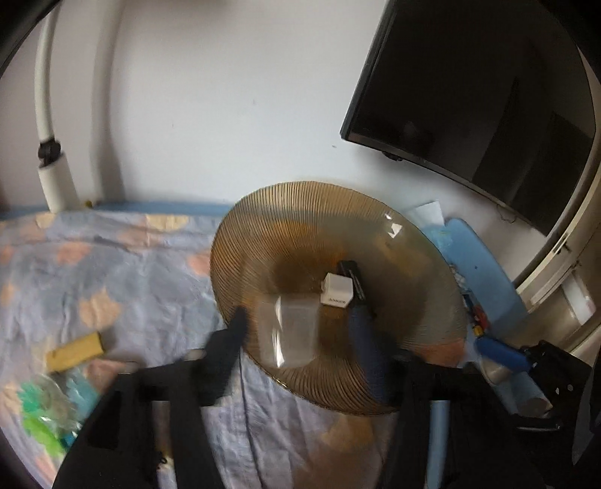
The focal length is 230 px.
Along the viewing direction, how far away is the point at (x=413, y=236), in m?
0.289
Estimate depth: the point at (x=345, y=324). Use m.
0.238
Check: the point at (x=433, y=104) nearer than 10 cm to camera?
no
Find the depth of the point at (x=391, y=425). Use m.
0.166
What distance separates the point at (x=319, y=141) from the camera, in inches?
11.2
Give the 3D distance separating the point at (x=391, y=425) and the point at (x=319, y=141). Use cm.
34.6
